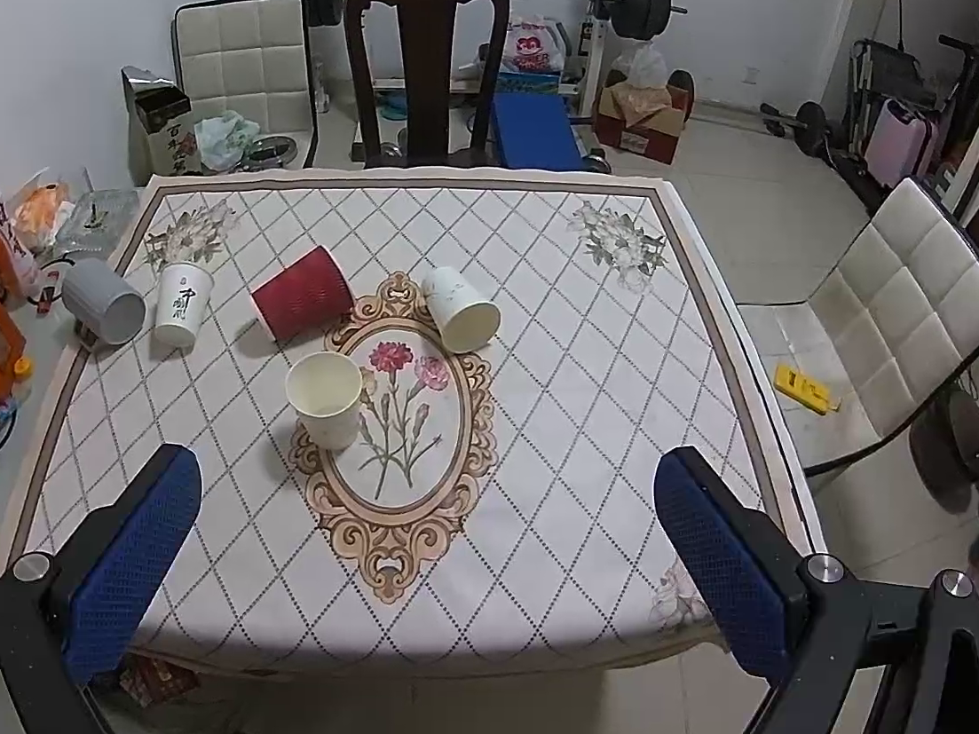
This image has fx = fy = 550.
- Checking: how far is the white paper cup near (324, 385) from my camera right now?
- 0.512 meters
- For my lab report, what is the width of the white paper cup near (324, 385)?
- 0.067 meters
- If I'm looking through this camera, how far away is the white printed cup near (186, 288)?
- 0.616 meters
